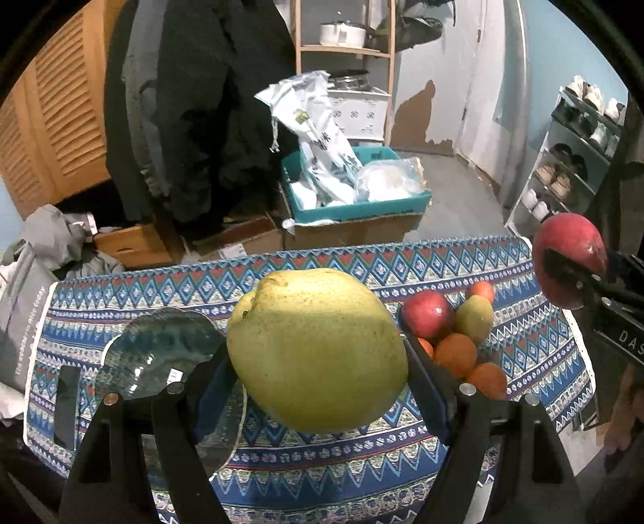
**Question:** What's the depth to the spot at (113,304) (mm)?
**Answer:** 327

**Question:** Give me the range from the camera to the spot at (341,314). [mm]
**Answer:** 84

**Question:** quick q: the spot at (205,431) farther from cam than the spot at (461,134)?
**Answer:** No

**Question:** The spot at (237,454) vs the spot at (451,101): is the first one nearer the camera?
**Answer:** Yes

**Question:** In this picture, how far from the camera is the spot at (311,312) (mm)?
**Answer:** 82

